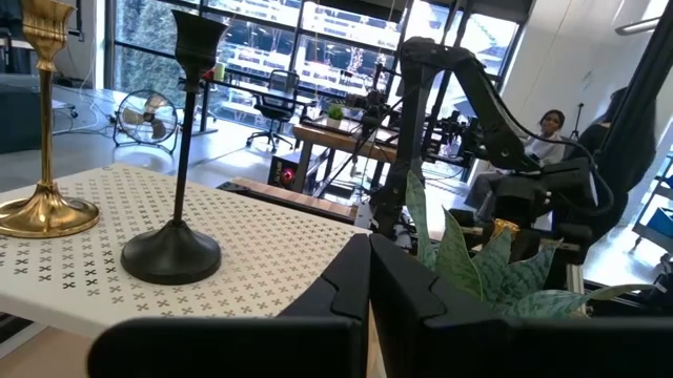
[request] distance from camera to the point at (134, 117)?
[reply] Along the camera's viewing axis, the point at (134, 117) is 3.64 m out.
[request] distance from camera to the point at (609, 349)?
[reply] Along the camera's viewing axis, the point at (609, 349) is 0.04 m out.
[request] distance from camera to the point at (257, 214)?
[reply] Along the camera's viewing axis, the point at (257, 214) is 0.35 m out.
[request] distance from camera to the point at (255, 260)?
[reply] Along the camera's viewing axis, the point at (255, 260) is 0.27 m out.
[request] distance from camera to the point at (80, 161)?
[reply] Along the camera's viewing axis, the point at (80, 161) is 2.93 m out.
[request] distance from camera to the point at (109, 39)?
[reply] Along the camera's viewing axis, the point at (109, 39) is 4.51 m out.
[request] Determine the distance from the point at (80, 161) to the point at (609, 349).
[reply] The 3D distance between the point at (80, 161) and the point at (609, 349) comes to 3.70 m.
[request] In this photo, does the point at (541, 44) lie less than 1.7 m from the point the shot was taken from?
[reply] No.
